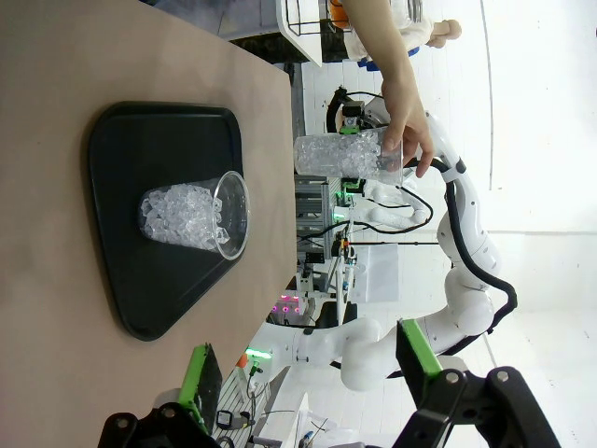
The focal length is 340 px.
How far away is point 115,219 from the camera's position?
0.309m

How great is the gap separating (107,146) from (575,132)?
14.018 feet

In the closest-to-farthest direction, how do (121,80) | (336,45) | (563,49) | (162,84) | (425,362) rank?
(425,362), (121,80), (162,84), (336,45), (563,49)

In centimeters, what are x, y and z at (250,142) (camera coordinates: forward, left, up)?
(63.2, 11.2, 19.8)

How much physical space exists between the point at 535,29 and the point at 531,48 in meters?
0.272

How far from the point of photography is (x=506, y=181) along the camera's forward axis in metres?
3.246

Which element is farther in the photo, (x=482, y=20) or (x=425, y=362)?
(x=482, y=20)

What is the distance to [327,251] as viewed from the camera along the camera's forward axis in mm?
2408

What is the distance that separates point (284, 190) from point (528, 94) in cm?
351.6

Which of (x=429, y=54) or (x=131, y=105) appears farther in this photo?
(x=429, y=54)

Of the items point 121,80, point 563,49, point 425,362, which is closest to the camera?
point 425,362

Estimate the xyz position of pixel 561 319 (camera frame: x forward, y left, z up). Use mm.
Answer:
(3131, -3014, -903)

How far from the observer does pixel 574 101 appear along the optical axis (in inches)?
106.21

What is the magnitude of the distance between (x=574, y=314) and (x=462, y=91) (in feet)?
9.822

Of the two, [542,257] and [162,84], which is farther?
[542,257]

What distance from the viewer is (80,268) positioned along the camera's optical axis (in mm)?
269

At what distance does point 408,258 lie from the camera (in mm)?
3804

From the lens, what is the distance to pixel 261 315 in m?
0.770

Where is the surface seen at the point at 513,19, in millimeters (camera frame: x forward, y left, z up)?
(2612, -2280, 2486)

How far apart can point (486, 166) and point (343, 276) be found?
2.130m

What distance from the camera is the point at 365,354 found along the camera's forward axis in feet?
2.723

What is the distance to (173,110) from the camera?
373mm

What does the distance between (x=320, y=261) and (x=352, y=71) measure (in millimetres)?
2435
